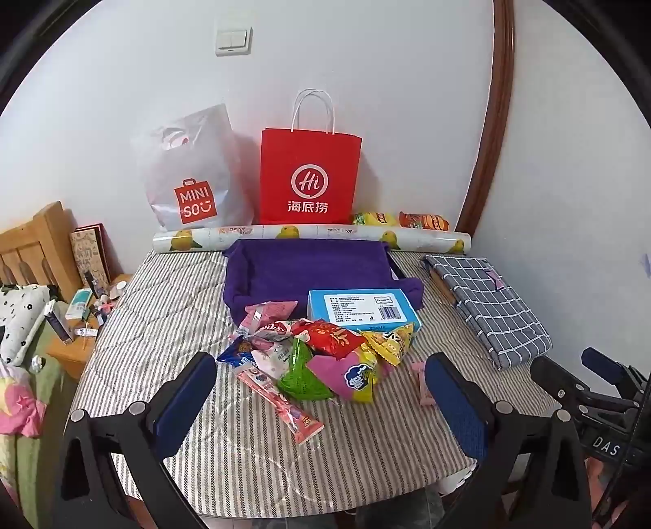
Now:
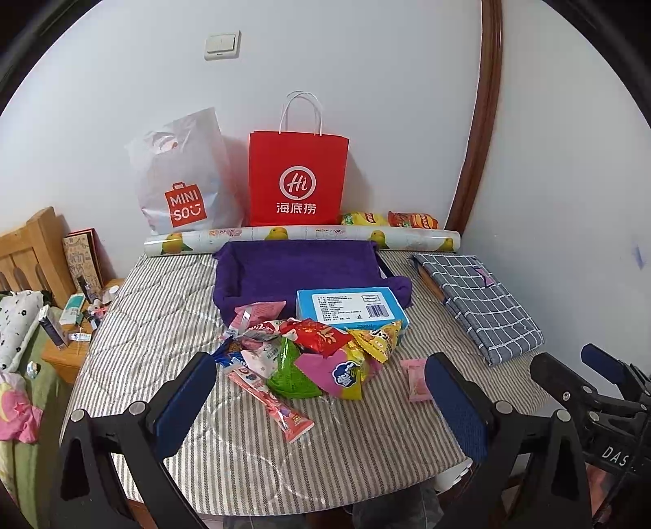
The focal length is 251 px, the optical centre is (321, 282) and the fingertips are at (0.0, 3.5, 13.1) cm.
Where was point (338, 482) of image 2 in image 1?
[347, 485]
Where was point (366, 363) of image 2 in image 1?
[379, 366]
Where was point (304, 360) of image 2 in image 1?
[316, 362]
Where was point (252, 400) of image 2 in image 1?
[261, 401]
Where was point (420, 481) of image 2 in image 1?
[427, 484]
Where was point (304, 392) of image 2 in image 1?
[315, 393]
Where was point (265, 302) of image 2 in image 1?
[276, 302]
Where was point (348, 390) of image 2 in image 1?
[359, 393]
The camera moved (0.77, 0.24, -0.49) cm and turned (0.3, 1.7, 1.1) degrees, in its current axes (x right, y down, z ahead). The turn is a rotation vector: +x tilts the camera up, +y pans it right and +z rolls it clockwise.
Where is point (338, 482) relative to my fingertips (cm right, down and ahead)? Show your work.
Match in image 1: (347, 485)
Lens distortion: too large to triangulate
Estimated depth ~ 20.6 cm
Right of the camera ~ 1.9 cm
Down from the camera ~ 21.6 cm
From the fingertips = (right, down, depth) - fingertips = (1.9, 21.6, 20.6) - (0.0, 3.5, 13.1) = (1.9, 18.1, 7.5) cm
Is that point where the fingertips would close? no
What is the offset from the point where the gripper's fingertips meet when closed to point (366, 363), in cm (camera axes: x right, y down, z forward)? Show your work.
Match in image 1: (379, 366)
Lens distortion: small
Without the rotation = (379, 366) rotated by (-0.3, -1.7, -1.1) degrees = (373, 366)
Disparity in x = 373 - 366 = 7 px, too small to triangulate
Estimated depth ~ 28.5 cm
Right of the camera ~ 5.5 cm
Down from the camera ~ 9.8 cm
From the fingertips = (right, down, depth) - fingertips = (5.5, 9.8, 28.5) - (0.0, 3.5, 13.1) = (5.5, 6.3, 15.4) cm
Is that point where the fingertips would close? no
